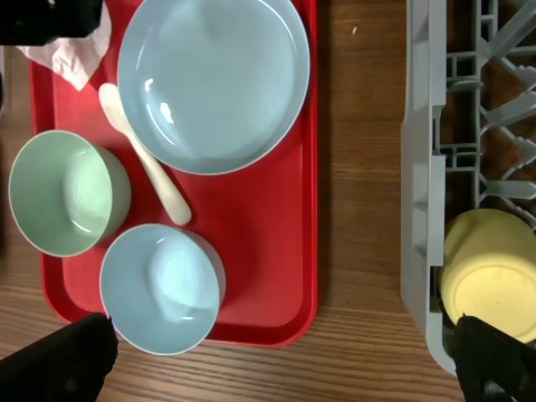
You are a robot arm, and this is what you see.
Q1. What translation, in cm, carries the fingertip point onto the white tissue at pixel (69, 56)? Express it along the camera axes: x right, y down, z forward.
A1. (-20.9, -17.7, 26.0)

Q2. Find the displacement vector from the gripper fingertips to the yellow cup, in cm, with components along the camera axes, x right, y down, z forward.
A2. (12.1, 1.0, 10.5)

